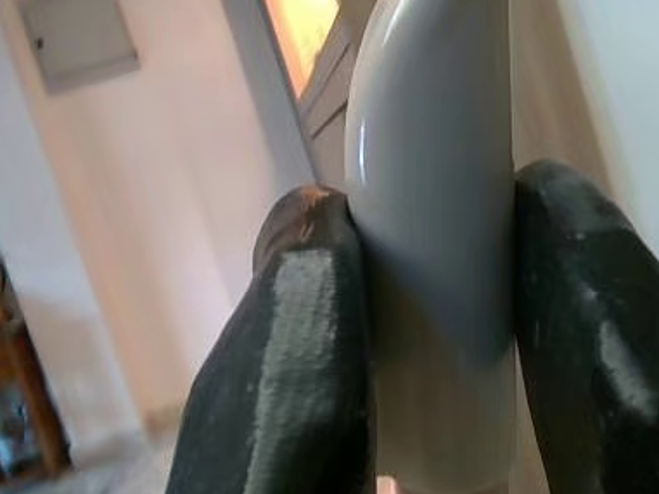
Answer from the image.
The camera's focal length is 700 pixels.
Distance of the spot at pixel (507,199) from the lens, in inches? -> 3.3 inches
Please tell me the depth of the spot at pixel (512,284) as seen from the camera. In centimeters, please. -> 8.7 centimeters
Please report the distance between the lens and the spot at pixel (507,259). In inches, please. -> 3.4 inches
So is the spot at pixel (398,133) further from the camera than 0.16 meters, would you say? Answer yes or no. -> no
